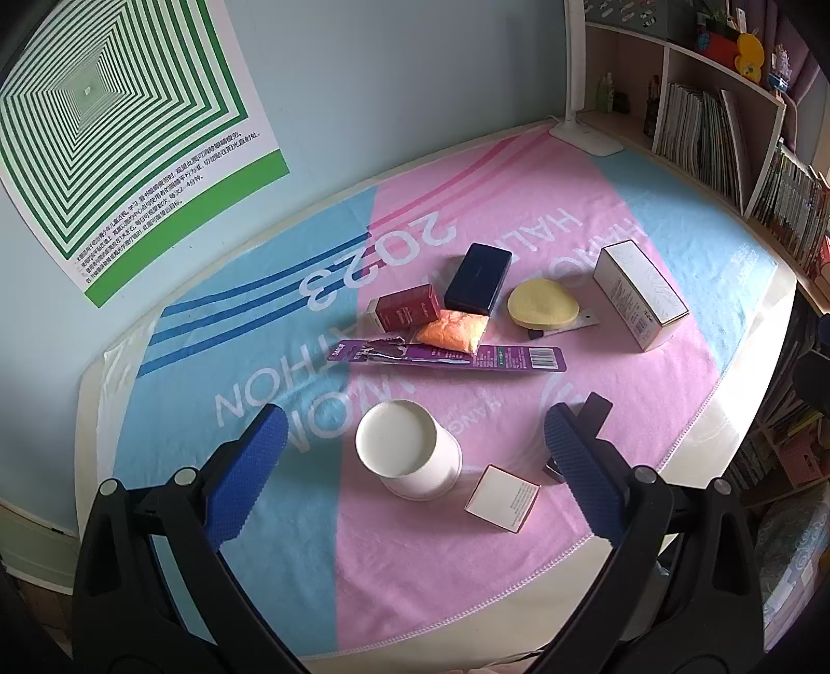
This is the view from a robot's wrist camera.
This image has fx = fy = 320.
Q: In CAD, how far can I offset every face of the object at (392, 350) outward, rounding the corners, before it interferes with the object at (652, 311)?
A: 8.1 cm
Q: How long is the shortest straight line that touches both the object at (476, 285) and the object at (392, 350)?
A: 3.2 cm
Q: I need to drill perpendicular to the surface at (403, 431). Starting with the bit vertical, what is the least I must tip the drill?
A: 1 degree
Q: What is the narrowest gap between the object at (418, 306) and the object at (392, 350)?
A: 1.0 cm
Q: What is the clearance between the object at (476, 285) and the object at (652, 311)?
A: 9.7 cm
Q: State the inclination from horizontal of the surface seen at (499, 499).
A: 0 degrees
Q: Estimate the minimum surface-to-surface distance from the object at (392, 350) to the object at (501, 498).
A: 9.2 cm
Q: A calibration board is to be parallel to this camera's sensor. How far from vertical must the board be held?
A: 56 degrees
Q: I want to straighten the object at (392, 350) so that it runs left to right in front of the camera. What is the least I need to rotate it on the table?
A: 8 degrees
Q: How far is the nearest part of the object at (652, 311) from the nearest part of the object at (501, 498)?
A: 17.5 cm
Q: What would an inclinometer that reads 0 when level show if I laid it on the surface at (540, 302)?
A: 11 degrees
